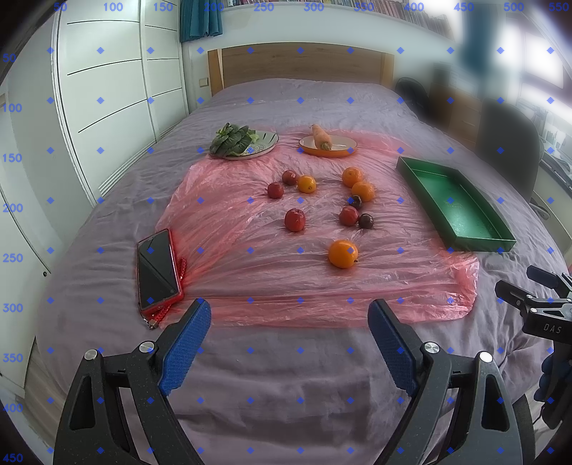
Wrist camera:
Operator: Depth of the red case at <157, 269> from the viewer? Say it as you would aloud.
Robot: Two hundred ninety-six millimetres
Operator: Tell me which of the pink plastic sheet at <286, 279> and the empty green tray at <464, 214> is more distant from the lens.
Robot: The empty green tray
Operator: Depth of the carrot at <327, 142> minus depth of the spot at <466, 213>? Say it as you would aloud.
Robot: One hundred sixty-four millimetres
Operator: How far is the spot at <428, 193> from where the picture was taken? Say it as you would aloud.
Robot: Three hundred sixty-eight millimetres
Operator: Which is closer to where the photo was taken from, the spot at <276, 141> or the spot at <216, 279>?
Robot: The spot at <216, 279>
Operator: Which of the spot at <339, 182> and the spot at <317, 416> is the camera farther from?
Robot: The spot at <339, 182>
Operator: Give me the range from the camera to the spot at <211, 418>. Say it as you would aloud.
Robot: One hundred fifty-five millimetres
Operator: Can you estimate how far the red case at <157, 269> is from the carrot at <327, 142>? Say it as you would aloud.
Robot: Five hundred seven millimetres
